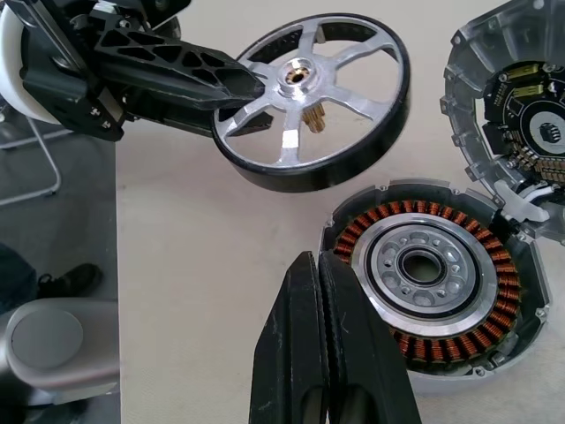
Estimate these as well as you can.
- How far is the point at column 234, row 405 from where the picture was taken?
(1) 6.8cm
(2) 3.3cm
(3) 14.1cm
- 3
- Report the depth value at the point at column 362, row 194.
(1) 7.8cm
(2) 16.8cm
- 2
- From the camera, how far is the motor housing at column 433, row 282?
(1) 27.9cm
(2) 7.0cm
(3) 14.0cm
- 3
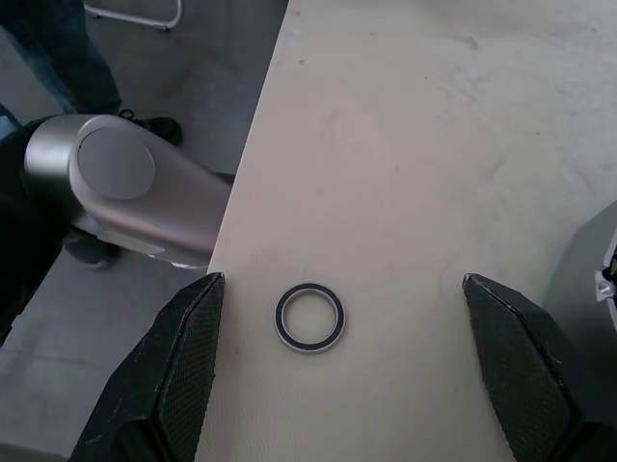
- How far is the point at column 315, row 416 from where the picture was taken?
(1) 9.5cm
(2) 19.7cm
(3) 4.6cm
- 1
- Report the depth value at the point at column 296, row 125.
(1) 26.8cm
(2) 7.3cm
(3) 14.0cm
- 3
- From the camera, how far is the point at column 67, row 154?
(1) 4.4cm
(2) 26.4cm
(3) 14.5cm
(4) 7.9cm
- 2
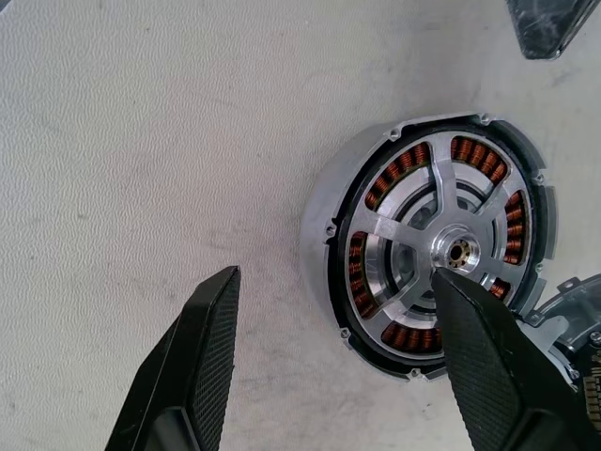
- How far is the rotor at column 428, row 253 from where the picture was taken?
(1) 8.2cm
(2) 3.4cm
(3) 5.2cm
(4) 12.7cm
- 4
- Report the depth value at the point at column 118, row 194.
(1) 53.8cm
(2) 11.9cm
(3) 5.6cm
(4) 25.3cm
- 2
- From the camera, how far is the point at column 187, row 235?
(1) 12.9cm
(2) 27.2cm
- 1
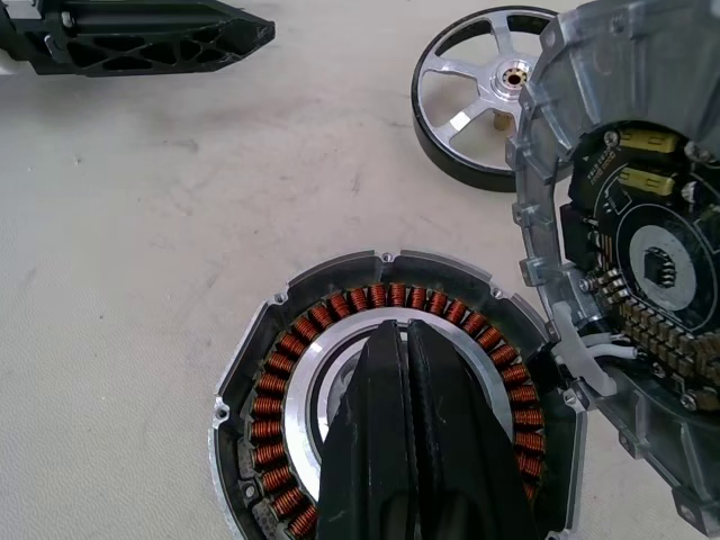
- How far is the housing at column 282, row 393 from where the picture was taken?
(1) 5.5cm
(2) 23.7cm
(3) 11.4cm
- 3
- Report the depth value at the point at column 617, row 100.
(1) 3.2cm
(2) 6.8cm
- 2
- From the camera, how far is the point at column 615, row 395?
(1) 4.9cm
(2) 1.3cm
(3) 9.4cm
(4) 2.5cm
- 3
